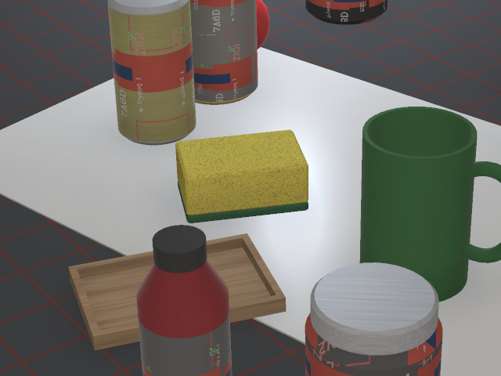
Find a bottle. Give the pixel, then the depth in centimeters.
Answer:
[183,309], 72.4 centimeters

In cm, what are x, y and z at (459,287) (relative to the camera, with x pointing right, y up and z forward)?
(14.1, -6.7, 88.3)

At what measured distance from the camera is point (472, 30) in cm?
127.8

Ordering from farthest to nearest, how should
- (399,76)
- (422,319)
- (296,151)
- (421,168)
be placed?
(399,76) → (296,151) → (421,168) → (422,319)

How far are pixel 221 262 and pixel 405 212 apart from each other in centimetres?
14.9

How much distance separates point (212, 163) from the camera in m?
0.970

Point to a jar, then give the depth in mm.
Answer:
(373, 323), 635 mm

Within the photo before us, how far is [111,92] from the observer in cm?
117.4

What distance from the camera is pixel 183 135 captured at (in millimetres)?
1085

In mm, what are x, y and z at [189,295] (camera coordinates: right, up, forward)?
(-34, -60, 724)

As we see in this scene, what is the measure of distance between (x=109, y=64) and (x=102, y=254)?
1.091ft

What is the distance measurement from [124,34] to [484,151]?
305 millimetres

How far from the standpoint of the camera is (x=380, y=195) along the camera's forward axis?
84.6 centimetres

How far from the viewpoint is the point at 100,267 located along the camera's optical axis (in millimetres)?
908

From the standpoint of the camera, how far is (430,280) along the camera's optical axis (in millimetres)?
865

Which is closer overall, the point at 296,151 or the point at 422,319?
the point at 422,319

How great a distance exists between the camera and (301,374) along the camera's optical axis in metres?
0.815

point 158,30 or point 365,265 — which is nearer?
point 365,265

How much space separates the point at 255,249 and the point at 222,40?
0.259m
